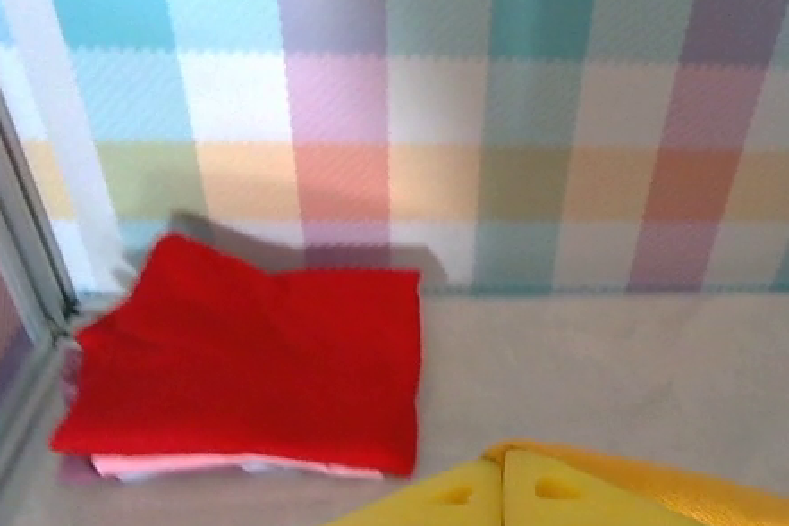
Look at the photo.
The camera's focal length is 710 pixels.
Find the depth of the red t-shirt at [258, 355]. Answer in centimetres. approximately 57.9 centimetres
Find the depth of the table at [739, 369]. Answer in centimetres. approximately 68.5 centimetres
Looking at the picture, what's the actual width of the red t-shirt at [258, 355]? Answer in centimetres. approximately 27.4 centimetres
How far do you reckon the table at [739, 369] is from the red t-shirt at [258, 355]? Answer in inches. approximately 17.7 inches
